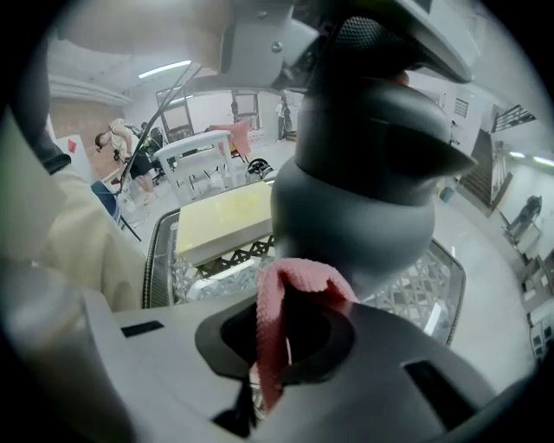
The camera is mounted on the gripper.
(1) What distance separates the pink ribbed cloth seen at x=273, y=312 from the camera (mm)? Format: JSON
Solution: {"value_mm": 92}
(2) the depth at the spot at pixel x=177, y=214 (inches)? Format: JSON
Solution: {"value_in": 12.7}
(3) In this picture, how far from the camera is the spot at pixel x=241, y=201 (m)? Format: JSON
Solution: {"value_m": 0.271}
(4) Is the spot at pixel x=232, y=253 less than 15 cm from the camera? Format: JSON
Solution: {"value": false}
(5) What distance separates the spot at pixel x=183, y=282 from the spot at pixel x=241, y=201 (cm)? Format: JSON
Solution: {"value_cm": 19.6}
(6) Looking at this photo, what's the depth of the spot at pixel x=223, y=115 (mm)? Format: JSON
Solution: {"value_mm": 3673}
